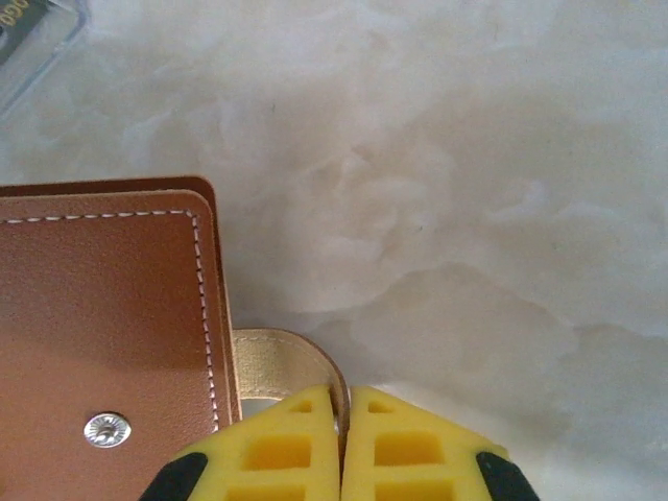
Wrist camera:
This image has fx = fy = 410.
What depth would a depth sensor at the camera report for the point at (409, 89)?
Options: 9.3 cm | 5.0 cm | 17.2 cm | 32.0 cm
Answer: 9.3 cm
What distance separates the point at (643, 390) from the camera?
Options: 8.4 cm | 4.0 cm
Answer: 8.4 cm
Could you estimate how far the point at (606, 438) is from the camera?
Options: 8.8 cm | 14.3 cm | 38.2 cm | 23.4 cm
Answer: 8.8 cm
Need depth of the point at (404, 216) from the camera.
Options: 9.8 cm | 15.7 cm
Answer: 9.8 cm
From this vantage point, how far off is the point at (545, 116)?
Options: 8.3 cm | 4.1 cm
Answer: 8.3 cm
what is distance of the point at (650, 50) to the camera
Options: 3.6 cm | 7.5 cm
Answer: 7.5 cm
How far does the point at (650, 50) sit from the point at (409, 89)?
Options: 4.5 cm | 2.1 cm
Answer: 4.5 cm
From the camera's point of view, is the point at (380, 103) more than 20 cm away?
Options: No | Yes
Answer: No
